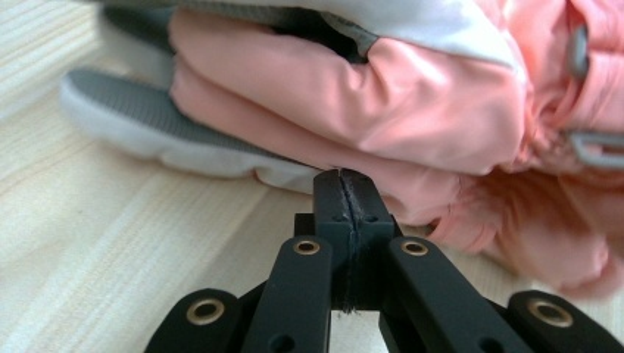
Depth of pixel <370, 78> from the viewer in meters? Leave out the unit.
0.088
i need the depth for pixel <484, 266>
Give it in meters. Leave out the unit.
0.134
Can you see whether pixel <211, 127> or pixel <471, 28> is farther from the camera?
pixel <211, 127>
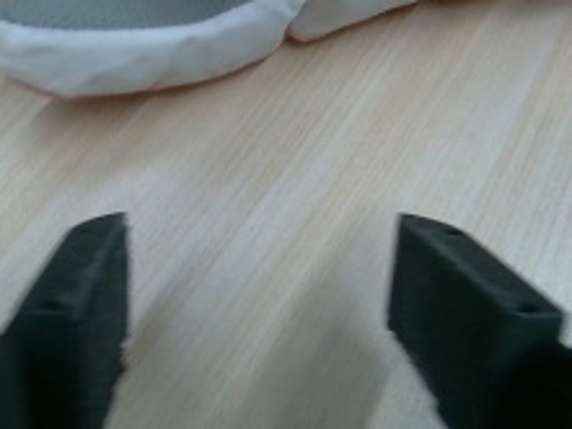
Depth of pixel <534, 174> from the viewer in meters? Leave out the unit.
0.142
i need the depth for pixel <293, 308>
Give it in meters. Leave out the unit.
0.121
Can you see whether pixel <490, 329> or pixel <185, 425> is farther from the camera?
pixel <185, 425>
